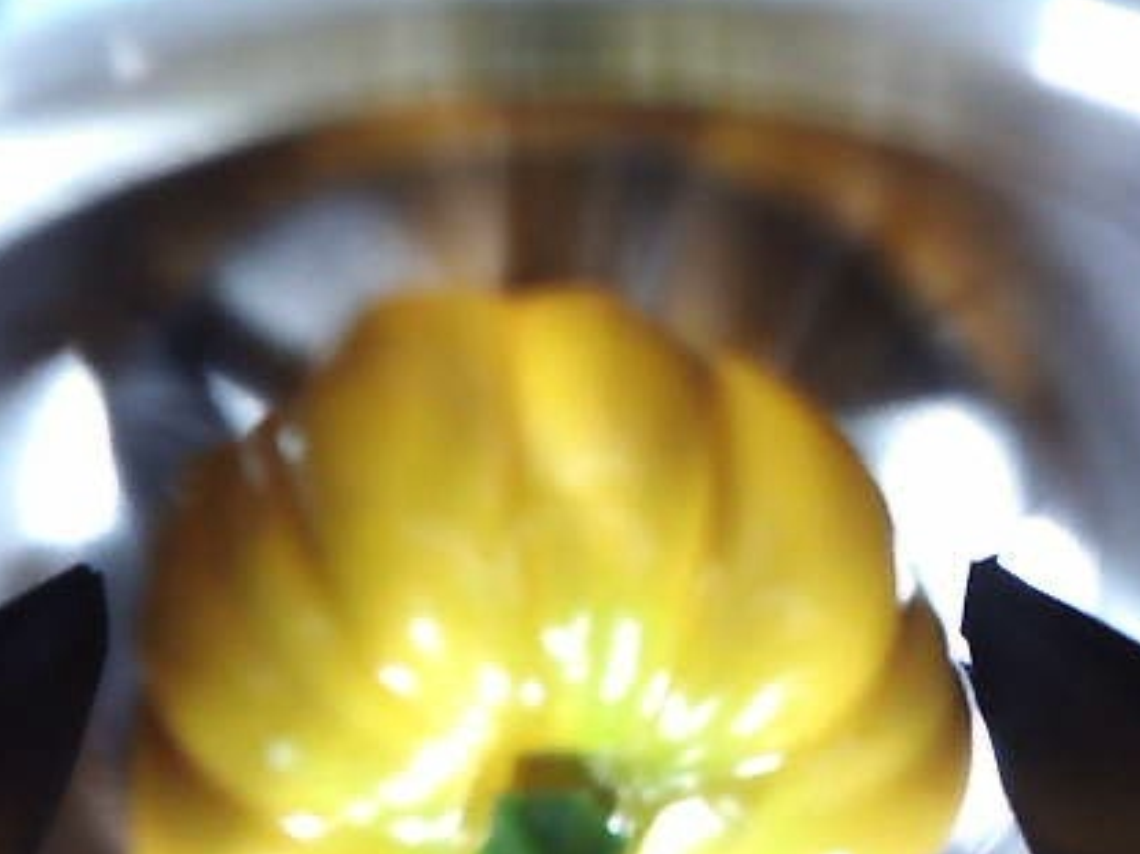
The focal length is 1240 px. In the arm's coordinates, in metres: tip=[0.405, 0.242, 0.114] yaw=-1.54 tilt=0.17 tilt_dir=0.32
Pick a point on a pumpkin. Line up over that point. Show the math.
Pumpkin: at (553, 613)
Going straight down, the gripper lands at: (542, 603)
Gap right in the image ≈ 0.001 m
Gap up in the image ≈ 0.012 m
Image right, in the arm's axes = (cos(yaw), sin(yaw)) = (cos(-1.54), sin(-1.54)) = (0.031, -1.000)
Image up, in the arm's axes = (-sin(yaw), cos(yaw)) = (1.000, 0.031)
Move = gap right × image right + gap up × image up = 0.001 × (0.031, -1.000) + 0.012 × (1.000, 0.031) = (0.012, -0.001) m
Target = tip + move = (0.405, 0.242) + (0.012, -0.001) = (0.417, 0.241) m
Distance to move = √(0.012² + (-0.001)²) = 0.012 m
Already lined up (within 0.02 m)? 0.012 < 0.02, so yes
